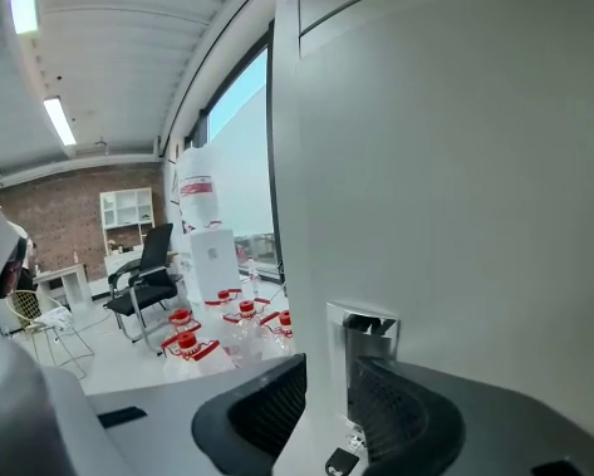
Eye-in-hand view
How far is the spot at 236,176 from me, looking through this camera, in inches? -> I'd say 74 in.
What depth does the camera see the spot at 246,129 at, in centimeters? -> Depth: 167 cm.
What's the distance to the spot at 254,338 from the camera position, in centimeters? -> Roughly 73 cm from the viewpoint.
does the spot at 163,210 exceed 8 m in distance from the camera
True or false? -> False.
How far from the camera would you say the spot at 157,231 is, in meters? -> 1.64 m from the camera.
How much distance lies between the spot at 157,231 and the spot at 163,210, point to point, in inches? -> Best guess: 109 in.
